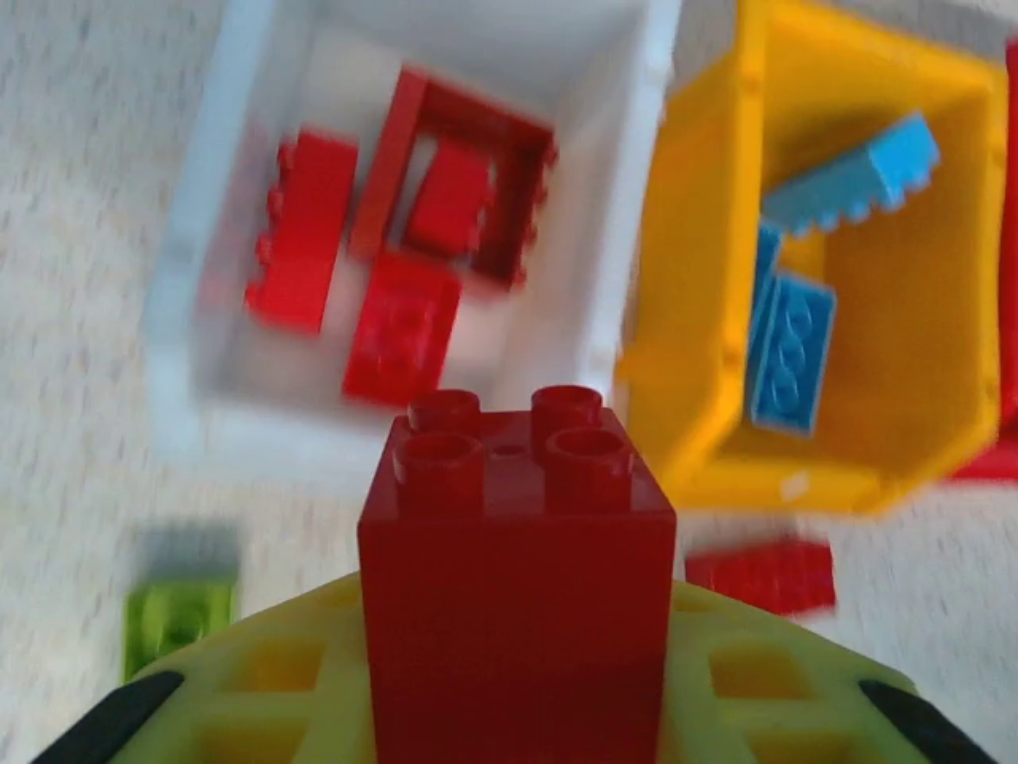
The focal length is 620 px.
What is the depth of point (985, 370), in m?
0.222
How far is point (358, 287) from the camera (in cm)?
23.1
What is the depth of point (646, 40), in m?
0.185
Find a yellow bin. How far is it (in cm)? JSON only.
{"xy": [815, 78], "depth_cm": 23.3}
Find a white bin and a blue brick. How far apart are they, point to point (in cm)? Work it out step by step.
White bin: pixel (213, 414), depth ~ 17.6 cm
Blue brick: pixel (888, 167), depth ~ 23.0 cm
Difference in the image plane ~ 24.4 cm
Depth difference = 23.0 - 17.6 = 5.4 cm
Straight-line distance = sqrt(difference in the image plane**2 + depth difference**2) = sqrt(24.4**2 + 5.4**2) = 25.0 cm
